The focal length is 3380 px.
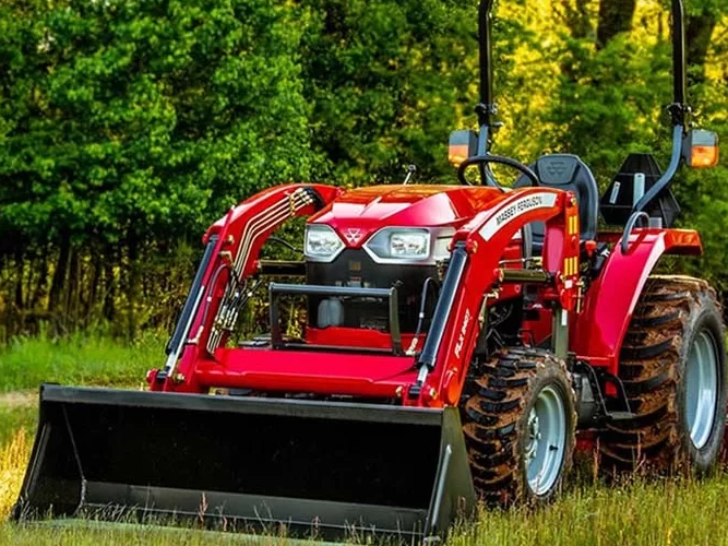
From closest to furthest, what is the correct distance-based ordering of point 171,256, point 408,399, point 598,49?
point 408,399 < point 171,256 < point 598,49

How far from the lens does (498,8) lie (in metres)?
46.1

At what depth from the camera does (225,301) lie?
16057 mm

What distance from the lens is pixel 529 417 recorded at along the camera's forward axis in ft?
48.3

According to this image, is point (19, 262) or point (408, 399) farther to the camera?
point (19, 262)

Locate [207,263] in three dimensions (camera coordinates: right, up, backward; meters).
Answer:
(-0.74, 0.04, -15.95)

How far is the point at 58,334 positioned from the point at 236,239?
862 inches

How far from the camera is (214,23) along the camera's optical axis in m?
36.8

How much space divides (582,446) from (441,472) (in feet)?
16.7

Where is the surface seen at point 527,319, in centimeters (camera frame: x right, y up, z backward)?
(82, -23, -1682)

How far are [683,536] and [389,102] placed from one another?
30.3 meters

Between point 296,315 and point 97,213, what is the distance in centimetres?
1509

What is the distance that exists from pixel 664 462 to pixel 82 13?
67.6 feet

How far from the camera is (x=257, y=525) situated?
1428cm

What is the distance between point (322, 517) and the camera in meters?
14.4

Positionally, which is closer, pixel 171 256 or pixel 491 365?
pixel 491 365

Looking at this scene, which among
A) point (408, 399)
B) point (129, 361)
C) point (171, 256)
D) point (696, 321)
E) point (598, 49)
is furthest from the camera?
point (598, 49)

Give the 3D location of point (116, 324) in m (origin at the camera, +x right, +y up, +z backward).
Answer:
(-2.78, -0.58, -38.01)

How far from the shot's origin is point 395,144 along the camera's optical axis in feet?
148

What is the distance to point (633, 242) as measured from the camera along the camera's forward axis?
17.7 m

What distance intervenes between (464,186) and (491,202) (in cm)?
93

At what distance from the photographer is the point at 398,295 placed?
1537 centimetres

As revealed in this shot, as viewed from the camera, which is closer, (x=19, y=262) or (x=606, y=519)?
(x=606, y=519)
